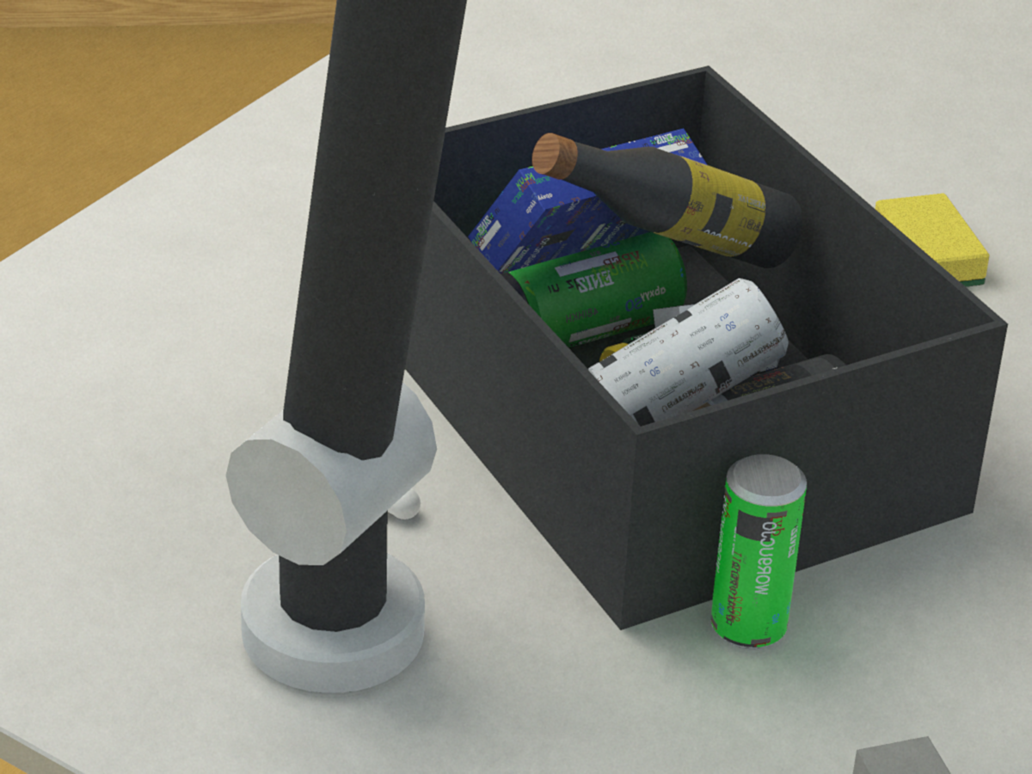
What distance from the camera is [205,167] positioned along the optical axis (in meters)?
2.244

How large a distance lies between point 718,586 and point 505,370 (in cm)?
22.5

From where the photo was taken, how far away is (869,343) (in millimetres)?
1955

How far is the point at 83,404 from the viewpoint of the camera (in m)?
1.962

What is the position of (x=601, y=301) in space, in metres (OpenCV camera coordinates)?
(0.066, -0.066, 2.001)

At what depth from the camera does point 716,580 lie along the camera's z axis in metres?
1.756

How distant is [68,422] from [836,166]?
2.441ft

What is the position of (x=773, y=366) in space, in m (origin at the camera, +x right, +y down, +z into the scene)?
(0.197, -0.015, 1.969)

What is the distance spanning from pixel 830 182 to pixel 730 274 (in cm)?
19.4

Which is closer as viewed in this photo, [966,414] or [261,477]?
[261,477]

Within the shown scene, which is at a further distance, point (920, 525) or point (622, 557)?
point (920, 525)

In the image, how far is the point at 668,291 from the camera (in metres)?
2.028

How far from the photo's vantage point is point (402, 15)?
4.628ft

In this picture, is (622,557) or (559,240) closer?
(622,557)

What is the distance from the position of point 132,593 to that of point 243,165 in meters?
0.570

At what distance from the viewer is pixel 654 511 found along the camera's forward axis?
1.727 metres

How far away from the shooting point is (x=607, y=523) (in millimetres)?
1752
